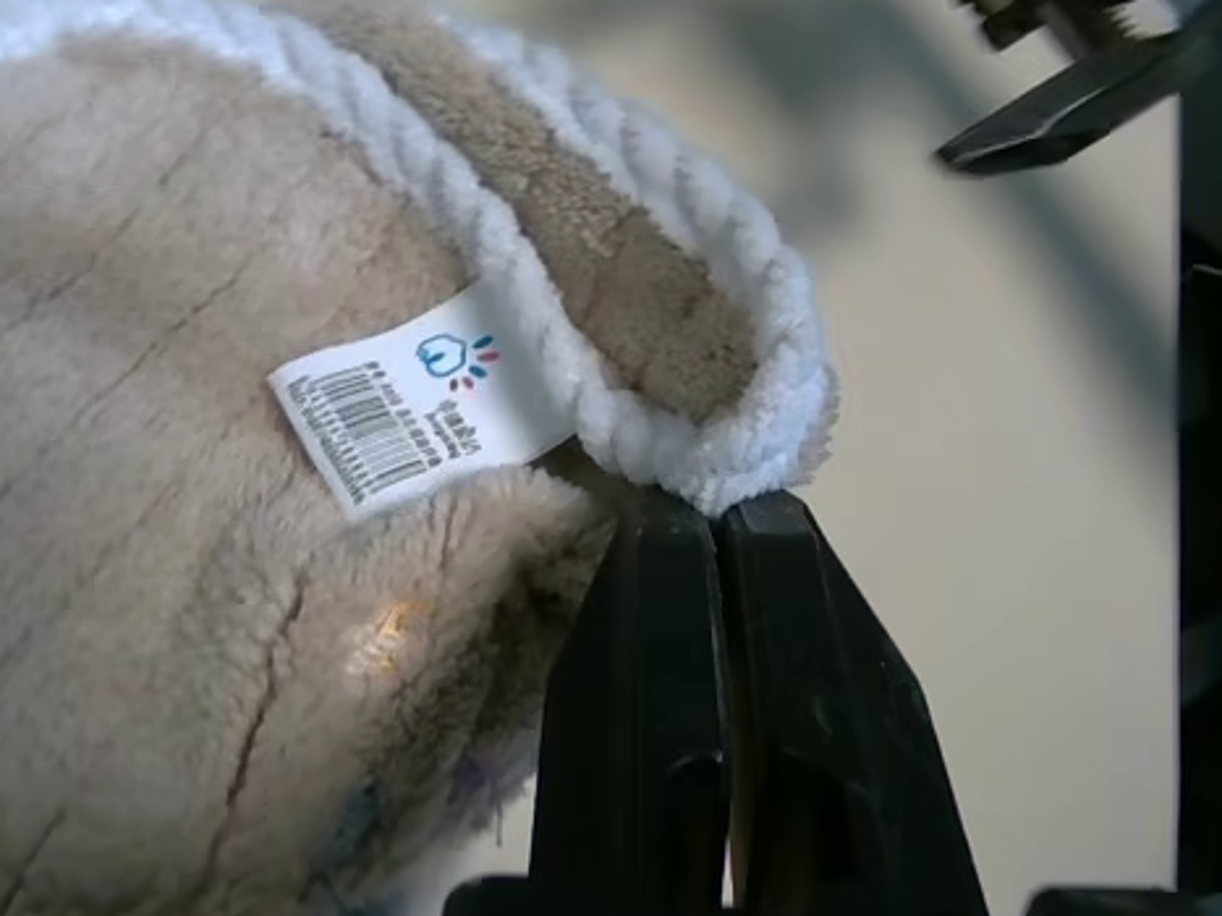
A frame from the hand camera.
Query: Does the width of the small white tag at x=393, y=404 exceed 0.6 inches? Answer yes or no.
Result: Yes.
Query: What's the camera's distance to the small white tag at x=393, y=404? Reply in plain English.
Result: The z-distance from the camera to the small white tag at x=393, y=404 is 0.133 metres.
